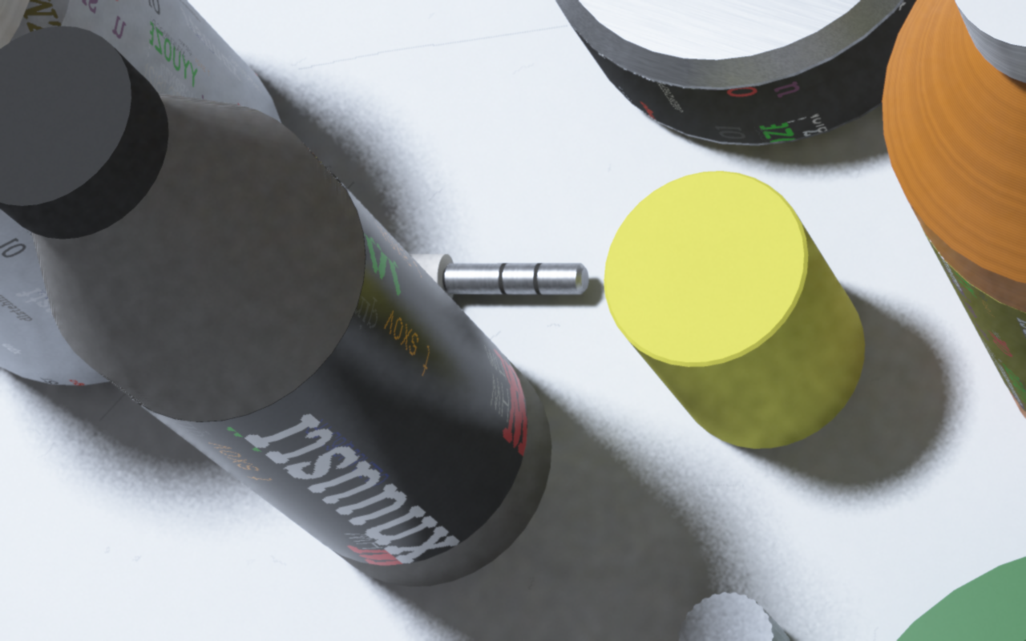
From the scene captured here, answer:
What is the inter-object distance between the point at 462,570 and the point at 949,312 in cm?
10.7

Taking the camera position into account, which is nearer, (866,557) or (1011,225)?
(1011,225)

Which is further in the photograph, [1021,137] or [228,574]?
[228,574]

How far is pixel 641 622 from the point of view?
21.99 inches

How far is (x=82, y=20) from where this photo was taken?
0.533 m

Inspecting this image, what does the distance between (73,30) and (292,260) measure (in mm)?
53

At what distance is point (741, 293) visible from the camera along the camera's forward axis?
52.4 centimetres

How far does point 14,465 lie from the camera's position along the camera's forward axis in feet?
2.031

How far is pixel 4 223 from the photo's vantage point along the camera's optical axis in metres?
0.546

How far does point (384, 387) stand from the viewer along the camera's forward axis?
0.506m

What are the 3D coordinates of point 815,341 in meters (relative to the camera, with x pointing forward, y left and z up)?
(0.535, -0.056, -0.004)

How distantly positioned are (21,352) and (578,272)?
11.6 cm

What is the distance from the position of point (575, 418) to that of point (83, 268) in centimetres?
14.8

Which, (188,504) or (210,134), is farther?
(188,504)

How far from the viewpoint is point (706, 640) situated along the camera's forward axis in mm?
536

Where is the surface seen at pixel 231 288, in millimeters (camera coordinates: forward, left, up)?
(465, 45, 5)

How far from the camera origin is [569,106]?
1.987 ft
